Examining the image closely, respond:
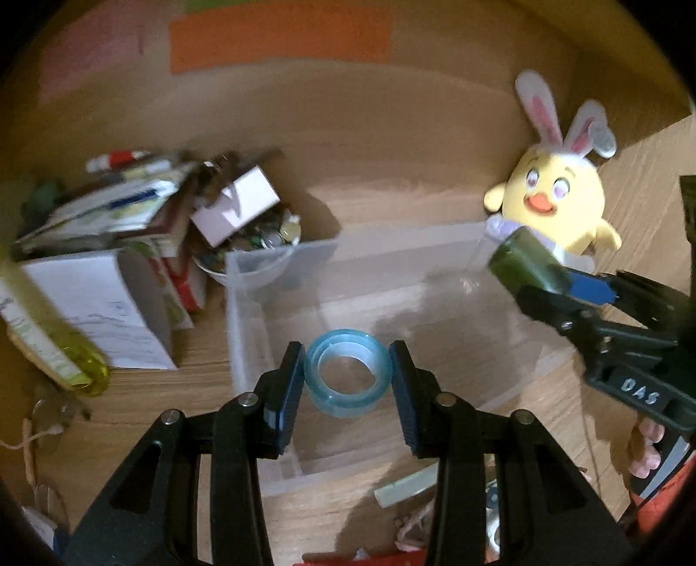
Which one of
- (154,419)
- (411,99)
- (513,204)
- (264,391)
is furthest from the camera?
(513,204)

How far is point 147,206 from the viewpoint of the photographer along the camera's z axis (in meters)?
0.135

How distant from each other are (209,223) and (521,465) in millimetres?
241

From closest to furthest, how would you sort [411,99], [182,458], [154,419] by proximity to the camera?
[182,458]
[154,419]
[411,99]

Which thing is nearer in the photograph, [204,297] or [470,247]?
[204,297]

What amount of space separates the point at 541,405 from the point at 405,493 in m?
0.161

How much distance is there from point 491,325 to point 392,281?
0.391ft

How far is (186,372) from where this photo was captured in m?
0.197

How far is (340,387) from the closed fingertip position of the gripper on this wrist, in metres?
0.090

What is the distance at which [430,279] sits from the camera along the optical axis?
29.2cm

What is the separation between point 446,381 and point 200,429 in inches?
7.98

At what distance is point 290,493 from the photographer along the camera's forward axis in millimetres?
143

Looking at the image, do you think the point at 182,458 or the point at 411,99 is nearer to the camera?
the point at 182,458

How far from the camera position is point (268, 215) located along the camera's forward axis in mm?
246

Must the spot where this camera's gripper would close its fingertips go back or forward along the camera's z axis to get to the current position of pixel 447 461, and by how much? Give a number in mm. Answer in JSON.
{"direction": "back", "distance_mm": 81}

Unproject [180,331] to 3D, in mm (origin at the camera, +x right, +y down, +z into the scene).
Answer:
(-165, 49, 224)

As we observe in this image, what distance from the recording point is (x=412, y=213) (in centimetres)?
35.3

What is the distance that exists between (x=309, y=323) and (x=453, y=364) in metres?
0.140

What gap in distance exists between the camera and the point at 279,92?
20.0cm

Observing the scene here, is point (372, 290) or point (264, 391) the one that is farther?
point (372, 290)

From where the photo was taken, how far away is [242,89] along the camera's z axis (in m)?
0.186

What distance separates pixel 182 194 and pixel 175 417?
0.183 m

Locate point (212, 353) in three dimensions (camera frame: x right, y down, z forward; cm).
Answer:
(-12.2, 6.5, 21.4)

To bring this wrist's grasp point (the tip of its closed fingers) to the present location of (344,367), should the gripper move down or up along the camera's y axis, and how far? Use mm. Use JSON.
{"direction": "down", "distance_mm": 38}

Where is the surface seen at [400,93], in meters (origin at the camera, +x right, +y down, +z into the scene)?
(0.056, -0.198, 0.228)

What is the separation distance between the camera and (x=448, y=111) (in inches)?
9.90

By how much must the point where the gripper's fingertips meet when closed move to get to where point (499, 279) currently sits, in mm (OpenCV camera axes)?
(98, -36, 22)
